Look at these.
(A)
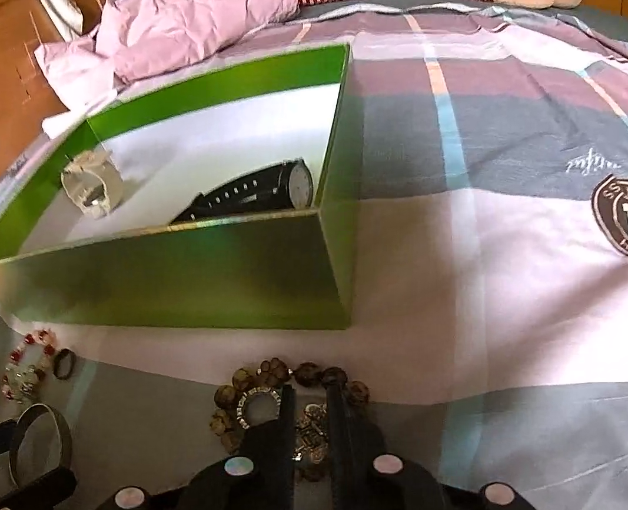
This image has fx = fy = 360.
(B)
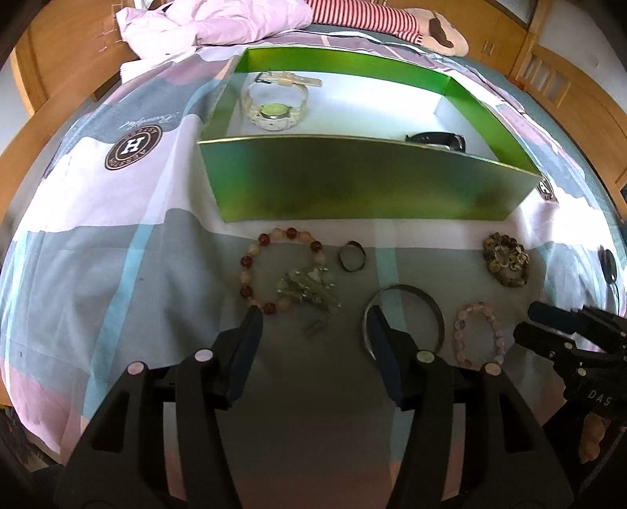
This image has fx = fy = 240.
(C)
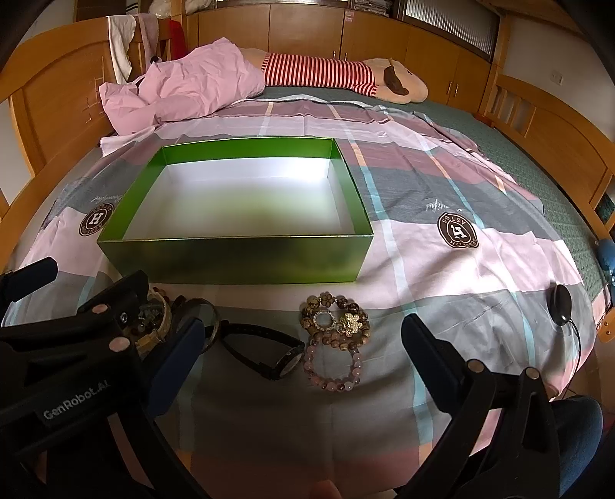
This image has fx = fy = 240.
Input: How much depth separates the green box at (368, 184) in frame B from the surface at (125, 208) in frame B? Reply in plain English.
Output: The surface at (125, 208) in frame B sits deeper in the scene than the green box at (368, 184) in frame B, by 22 millimeters.
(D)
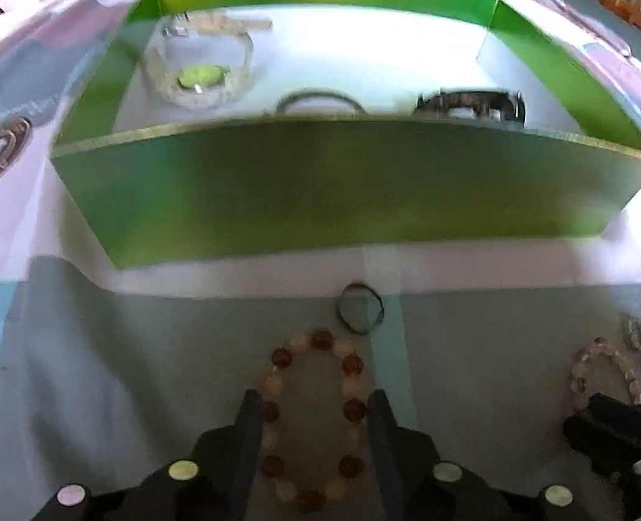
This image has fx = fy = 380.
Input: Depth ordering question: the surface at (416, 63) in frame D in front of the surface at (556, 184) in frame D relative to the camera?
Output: no
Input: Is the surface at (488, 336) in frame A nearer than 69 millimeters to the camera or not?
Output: no
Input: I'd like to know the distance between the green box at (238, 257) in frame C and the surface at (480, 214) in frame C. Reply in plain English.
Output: The distance separating the green box at (238, 257) in frame C and the surface at (480, 214) in frame C is roughly 420 millimeters.
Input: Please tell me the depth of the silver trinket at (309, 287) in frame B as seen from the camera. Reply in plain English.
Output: The silver trinket at (309, 287) in frame B lies at roughly 141 millimeters from the camera.
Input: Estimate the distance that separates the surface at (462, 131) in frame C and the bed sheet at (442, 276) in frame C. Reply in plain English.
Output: Between the surface at (462, 131) in frame C and the bed sheet at (442, 276) in frame C, the distance is 846 millimeters.
